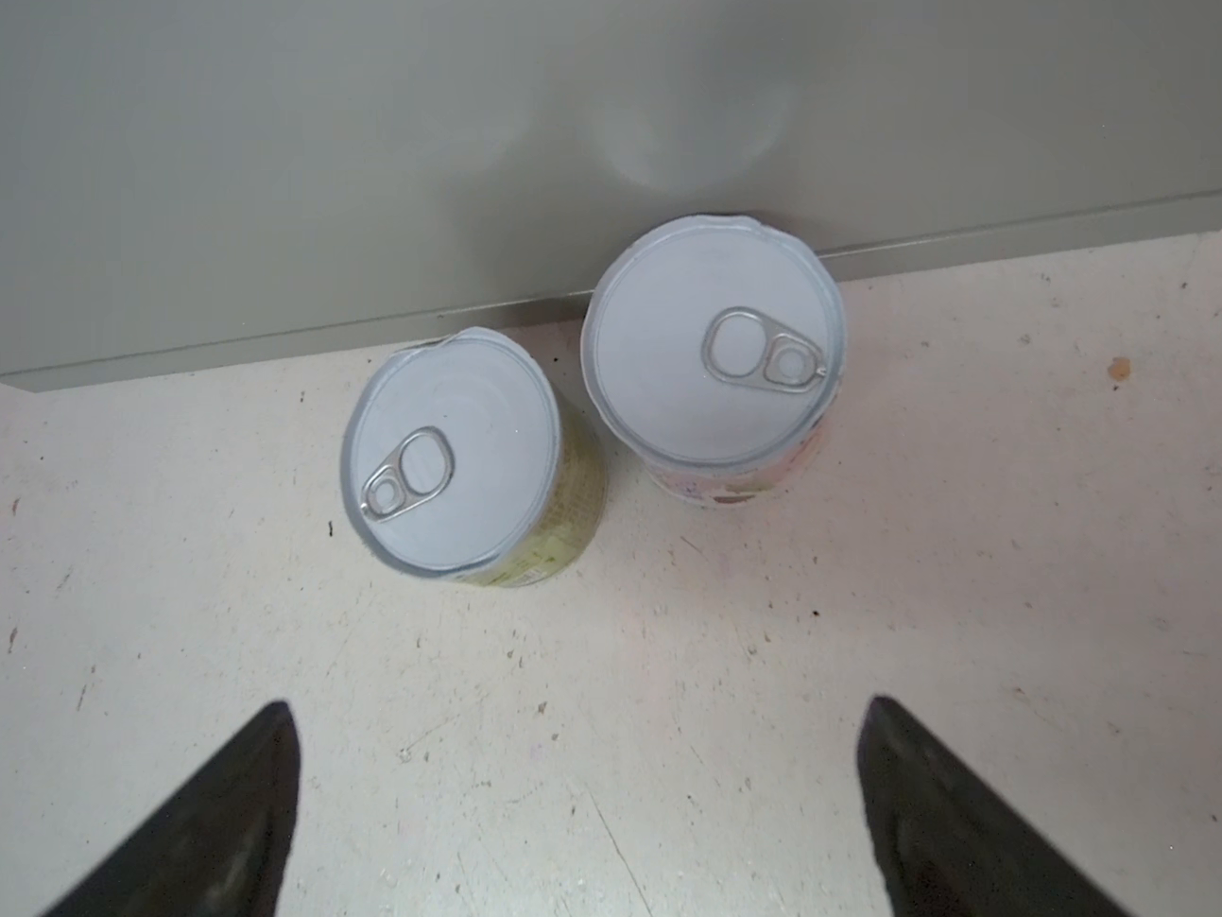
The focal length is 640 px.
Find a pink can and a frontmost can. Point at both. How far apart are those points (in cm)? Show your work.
Pink can: at (714, 317), depth ≈ 18.6 cm
Frontmost can: at (469, 455), depth ≈ 19.6 cm
Gap in the image plane ≈ 8.3 cm
Depth gap = 19.6 - 18.6 = 1.0 cm
Total distance = sqrt(gap in the image plane^2 + depth gap^2) = sqrt(8.3^2 + 1.0^2) = 8.4 cm
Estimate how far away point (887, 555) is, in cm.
20.7
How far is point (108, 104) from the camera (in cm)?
15.7
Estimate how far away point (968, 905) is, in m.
0.07
